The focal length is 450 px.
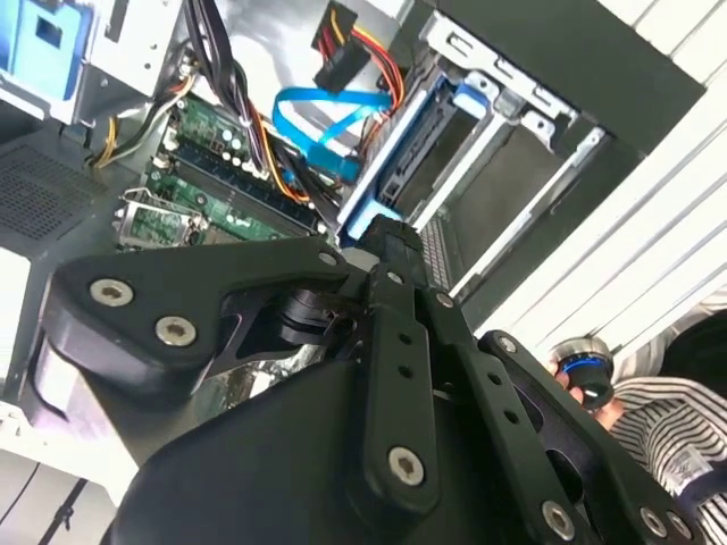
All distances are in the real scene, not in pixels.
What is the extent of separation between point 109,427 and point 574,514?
2.76 inches

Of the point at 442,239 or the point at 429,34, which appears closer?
the point at 429,34

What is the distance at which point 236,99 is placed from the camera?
11.99 inches

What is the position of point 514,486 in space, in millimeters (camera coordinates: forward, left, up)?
(69, -24, -33)

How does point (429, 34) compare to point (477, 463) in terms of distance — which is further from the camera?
point (429, 34)

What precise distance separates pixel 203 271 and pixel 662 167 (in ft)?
1.428

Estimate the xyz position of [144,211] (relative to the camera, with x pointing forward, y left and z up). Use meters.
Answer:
(0.422, 0.204, 0.055)

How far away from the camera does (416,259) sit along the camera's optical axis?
0.486ft

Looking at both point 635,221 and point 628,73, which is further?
point 635,221

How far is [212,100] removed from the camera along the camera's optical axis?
14.61 inches

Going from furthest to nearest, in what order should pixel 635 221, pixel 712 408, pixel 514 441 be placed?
pixel 712 408
pixel 635 221
pixel 514 441

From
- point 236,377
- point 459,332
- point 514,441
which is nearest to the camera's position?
point 514,441

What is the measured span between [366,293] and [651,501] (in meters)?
0.073

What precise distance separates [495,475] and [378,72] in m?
0.338

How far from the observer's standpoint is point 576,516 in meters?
0.068

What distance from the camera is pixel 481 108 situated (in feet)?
0.706

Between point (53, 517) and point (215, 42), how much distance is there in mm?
1578

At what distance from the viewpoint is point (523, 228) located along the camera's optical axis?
24.3cm

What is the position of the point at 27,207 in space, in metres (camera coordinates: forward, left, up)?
(0.317, 0.237, 0.045)

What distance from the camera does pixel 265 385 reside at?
0.511 metres

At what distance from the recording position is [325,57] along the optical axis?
22.2 cm

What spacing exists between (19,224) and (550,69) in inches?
13.28

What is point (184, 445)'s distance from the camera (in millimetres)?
59
